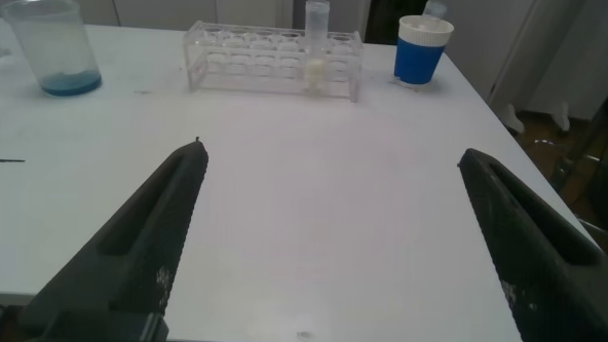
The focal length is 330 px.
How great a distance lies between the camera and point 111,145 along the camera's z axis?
367 millimetres

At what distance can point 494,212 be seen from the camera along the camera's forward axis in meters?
0.094

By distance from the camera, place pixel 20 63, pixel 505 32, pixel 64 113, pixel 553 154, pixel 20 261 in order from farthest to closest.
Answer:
pixel 553 154 > pixel 505 32 > pixel 20 63 > pixel 64 113 > pixel 20 261

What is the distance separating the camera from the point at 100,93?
0.453 meters

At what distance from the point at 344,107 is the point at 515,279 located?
1.291ft

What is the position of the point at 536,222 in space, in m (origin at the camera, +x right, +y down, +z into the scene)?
(0.059, 0.013, 0.084)

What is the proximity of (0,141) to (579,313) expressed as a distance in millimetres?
492

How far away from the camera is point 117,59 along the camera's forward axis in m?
0.541

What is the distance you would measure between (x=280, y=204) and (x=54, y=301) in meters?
0.251

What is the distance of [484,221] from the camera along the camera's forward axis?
0.100 metres

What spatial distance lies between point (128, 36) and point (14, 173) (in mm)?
383

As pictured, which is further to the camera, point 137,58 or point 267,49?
point 137,58

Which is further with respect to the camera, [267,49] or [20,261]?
[267,49]

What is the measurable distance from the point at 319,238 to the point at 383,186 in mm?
97

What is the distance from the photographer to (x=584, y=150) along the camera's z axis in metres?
0.993

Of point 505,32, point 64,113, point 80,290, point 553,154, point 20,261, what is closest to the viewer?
point 80,290

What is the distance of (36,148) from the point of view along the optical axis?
0.357 m

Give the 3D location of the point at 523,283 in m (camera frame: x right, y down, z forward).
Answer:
(0.054, 0.028, 0.080)

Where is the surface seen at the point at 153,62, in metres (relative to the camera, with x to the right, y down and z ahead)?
(-0.243, -0.176, 0.537)

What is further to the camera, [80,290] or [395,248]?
[395,248]

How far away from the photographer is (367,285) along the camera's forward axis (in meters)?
0.253

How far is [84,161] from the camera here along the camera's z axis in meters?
0.344

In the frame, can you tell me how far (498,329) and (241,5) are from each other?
122.1 cm
